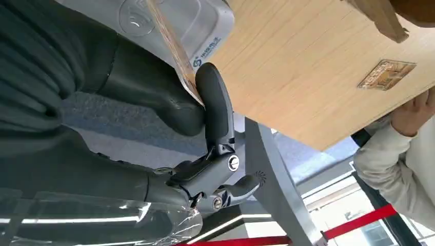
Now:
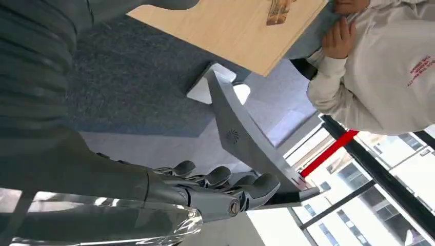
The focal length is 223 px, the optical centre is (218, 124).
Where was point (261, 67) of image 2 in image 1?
[320, 144]
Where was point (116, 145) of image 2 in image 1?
[139, 154]
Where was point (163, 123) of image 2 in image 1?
[190, 142]
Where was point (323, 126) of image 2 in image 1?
[352, 175]
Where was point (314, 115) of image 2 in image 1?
[345, 161]
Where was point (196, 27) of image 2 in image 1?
[267, 108]
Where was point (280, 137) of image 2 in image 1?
[304, 175]
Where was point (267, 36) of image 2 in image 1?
[340, 118]
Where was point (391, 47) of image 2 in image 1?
out of view
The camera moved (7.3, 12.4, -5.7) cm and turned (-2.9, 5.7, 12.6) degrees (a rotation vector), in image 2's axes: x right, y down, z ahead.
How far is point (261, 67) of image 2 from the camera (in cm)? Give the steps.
In image 1: (320, 144)
Lens distortion: small
Without the rotation = (320, 144) rotated by (2.9, -5.7, -12.6) degrees = (295, 113)
Parallax in y = 113 - 67 = 46 px
Pixels from centre = 113 - 124 = -11 px
Depth = (focal length * move down - pixels from centre * move ahead) / parallax = (223 * 12.4 - (-11) * (-5.7)) / 46 = (2765.2 - 62.7) / 46 = 2702.5 / 46 = 58.8 cm
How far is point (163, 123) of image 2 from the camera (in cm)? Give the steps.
In image 1: (190, 142)
Lens distortion: small
Without the rotation = (190, 142) rotated by (2.9, -5.7, -12.6) degrees = (171, 139)
Parallax in y = 139 - 123 = 16 px
Pixels from centre = 139 - 124 = 15 px
Depth = (focal length * move down - pixels from centre * move ahead) / parallax = (223 * 12.4 - 15 * (-5.7)) / 16 = (2765.2 - (-85.5)) / 16 = 2850.7 / 16 = 178.2 cm
